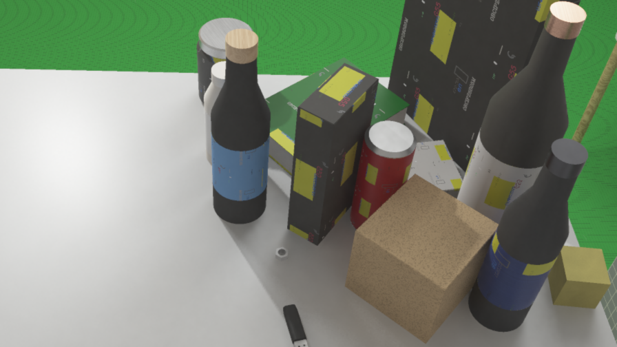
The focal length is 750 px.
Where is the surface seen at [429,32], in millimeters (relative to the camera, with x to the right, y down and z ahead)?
(141, -165, 875)

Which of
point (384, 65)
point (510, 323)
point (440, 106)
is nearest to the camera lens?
point (510, 323)

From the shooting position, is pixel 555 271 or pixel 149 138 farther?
pixel 149 138

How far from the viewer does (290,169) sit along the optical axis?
34.76 inches

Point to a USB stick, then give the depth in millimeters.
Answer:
(295, 326), 735 millimeters

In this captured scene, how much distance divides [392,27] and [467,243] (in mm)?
2070

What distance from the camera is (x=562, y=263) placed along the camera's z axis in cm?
77.1

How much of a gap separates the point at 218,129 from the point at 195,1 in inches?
82.03

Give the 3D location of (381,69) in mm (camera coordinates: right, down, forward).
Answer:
(247, -349, 2519)

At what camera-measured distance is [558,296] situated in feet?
2.55

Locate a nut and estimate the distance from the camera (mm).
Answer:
(281,257), 795 mm

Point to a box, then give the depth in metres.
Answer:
(329,151), 0.710 metres

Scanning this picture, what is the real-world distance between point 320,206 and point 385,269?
0.326 ft

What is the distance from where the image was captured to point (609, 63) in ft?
6.66

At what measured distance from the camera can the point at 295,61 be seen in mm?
2514

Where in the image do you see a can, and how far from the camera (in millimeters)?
(381, 167), 747 millimeters

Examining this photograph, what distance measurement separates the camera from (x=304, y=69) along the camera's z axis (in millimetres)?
2490

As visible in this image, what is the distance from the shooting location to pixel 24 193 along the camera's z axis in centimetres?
83.6

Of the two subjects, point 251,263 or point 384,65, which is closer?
point 251,263

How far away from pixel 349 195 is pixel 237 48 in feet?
0.78

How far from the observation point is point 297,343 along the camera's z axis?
2.377 ft
